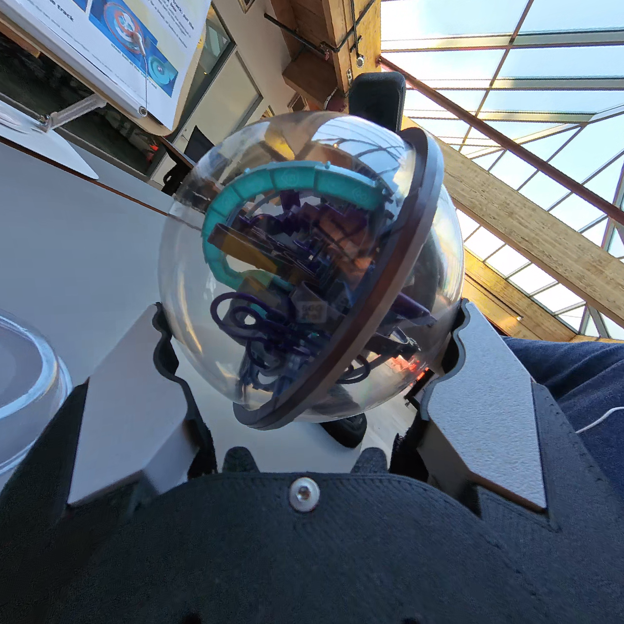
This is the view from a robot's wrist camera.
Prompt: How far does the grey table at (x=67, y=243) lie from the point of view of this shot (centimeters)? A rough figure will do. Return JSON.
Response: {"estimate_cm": 26}

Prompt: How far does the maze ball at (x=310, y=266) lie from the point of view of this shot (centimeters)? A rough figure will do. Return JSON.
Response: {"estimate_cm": 9}

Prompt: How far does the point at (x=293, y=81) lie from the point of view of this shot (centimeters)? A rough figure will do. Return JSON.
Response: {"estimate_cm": 471}

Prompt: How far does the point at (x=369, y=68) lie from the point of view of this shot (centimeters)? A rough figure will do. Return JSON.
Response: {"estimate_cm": 438}

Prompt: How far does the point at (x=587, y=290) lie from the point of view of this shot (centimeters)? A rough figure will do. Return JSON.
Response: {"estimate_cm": 357}

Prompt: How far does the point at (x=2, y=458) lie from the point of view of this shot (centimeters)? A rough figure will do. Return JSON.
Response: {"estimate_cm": 12}

